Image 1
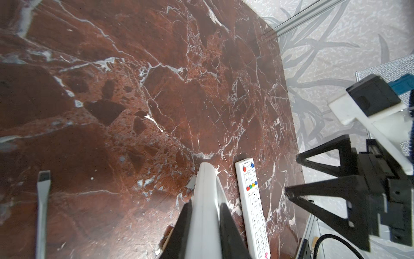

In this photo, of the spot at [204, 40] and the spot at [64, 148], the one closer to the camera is the spot at [64, 148].
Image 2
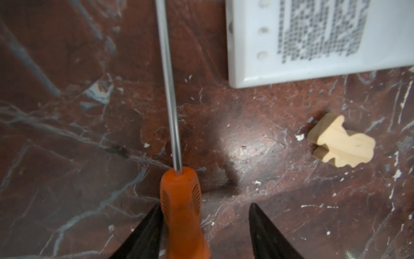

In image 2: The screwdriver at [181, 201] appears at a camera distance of 73 millimeters.
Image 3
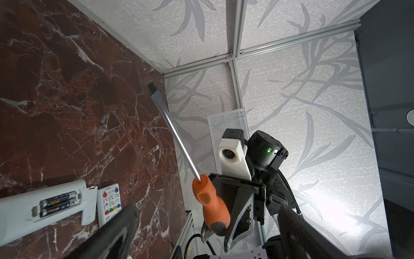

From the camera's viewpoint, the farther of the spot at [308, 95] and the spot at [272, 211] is the spot at [308, 95].
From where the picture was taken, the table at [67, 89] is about 274 millimeters away.
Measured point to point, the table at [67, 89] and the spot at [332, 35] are 1025 millimeters apart.
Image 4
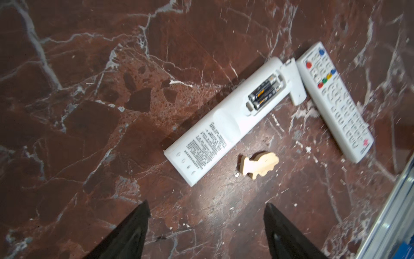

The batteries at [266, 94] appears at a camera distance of 183 millimeters.
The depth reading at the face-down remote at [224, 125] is 169 millimeters.
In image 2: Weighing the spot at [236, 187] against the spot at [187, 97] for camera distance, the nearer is the spot at [187, 97].
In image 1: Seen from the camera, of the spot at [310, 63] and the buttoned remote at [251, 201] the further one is the spot at [310, 63].
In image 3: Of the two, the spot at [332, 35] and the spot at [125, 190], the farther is the spot at [332, 35].
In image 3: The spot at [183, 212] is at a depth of 718 millimeters.
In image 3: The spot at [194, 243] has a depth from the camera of 789 millimeters.
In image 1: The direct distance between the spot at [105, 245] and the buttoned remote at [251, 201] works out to 223 millimeters.
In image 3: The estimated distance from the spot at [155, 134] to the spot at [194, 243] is 616 millimeters.
